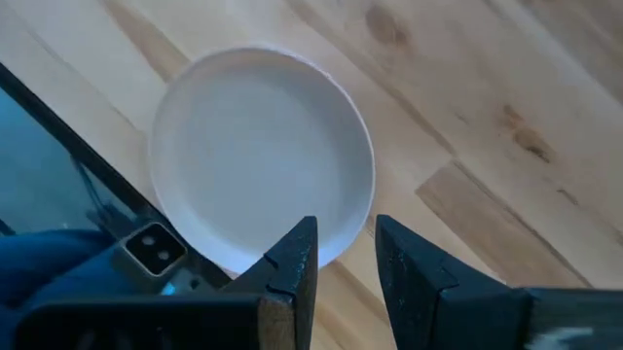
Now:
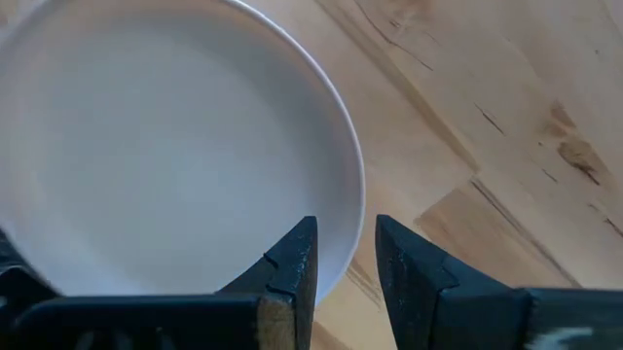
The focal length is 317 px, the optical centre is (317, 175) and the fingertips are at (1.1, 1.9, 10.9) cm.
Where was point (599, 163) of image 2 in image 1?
[546, 146]
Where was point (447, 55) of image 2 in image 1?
[426, 77]
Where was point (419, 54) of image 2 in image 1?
[408, 77]
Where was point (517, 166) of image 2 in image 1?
[484, 150]
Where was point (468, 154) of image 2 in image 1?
[448, 143]
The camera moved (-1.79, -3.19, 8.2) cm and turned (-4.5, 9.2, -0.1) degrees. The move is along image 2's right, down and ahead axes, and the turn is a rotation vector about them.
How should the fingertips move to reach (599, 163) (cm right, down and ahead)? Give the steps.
In image 1: (546, 146)
Lens distortion: small
With the camera's turn undone = (546, 146) rotated by (4.5, -9.2, 0.1) degrees = (478, 125)
Disparity in x = 478 - 599 = -121 px
Pixels from centre = 478 - 317 = 161 px
Depth = (focal length * move right - pixels from centre * move ahead) / disparity = (317 * (-1.79) - 161 * 8.2) / (-121) = (-567.43 - 1320.2) / (-121) = -1887.63 / (-121) = 15.6 cm
Right of the camera ≈ 14.1 cm
Down from the camera ≈ -0.6 cm
From the fingertips = (right, down, depth) - fingertips = (14.1, -0.6, 15.6) - (1.1, 1.9, 10.9) = (13.0, -2.5, 4.7) cm
Between the fingers? no
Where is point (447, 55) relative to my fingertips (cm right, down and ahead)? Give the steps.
In image 1: (426, 77)
Lens distortion: small
With the camera's turn undone = (426, 77) rotated by (4.5, -9.2, 0.1) degrees = (374, 54)
Disparity in x = 374 - 447 = -73 px
Pixels from centre = 374 - 317 = 57 px
Depth = (focal length * move right - pixels from centre * move ahead) / disparity = (317 * (-1.79) - 57 * 8.2) / (-73) = (-567.43 - 467.4) / (-73) = -1034.83 / (-73) = 14.2 cm
Right of the camera = (x - centre x) * depth / focal length = (447 - 317) * 14.2 / 317 = 5.8 cm
Down from the camera = (y - centre y) * depth / focal length = (55 - 175) * 14.2 / 317 = -5.4 cm
From the fingertips = (right, down, depth) - fingertips = (5.8, -5.4, 14.2) - (1.1, 1.9, 10.9) = (4.7, -7.3, 3.3) cm
Between the fingers? no
